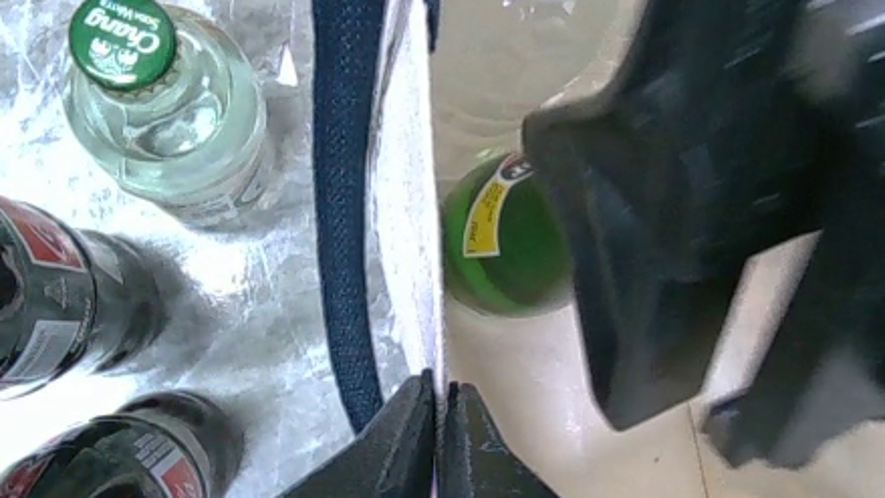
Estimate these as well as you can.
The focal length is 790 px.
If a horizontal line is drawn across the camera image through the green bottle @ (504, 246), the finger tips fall below it.
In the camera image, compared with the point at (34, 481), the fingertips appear higher.
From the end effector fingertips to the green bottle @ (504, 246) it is 13.0 centimeters.
